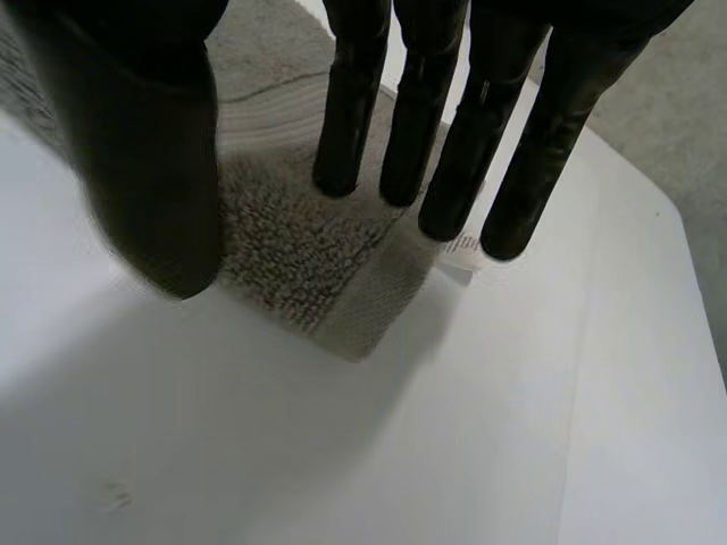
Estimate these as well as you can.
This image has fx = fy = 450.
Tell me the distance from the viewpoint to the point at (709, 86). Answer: 52.0 centimetres
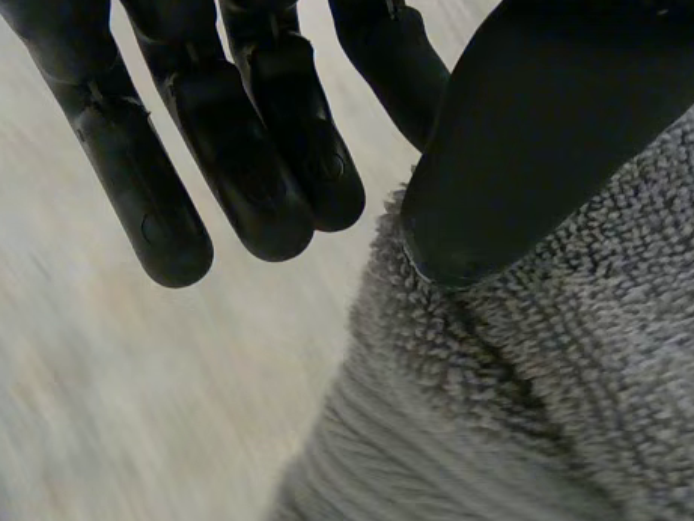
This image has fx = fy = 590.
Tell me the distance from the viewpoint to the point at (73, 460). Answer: 50.0 centimetres
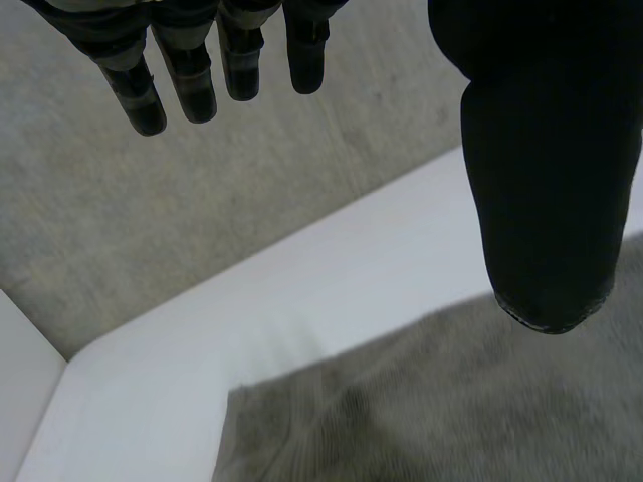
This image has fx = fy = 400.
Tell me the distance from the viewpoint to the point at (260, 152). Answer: 65.2 centimetres
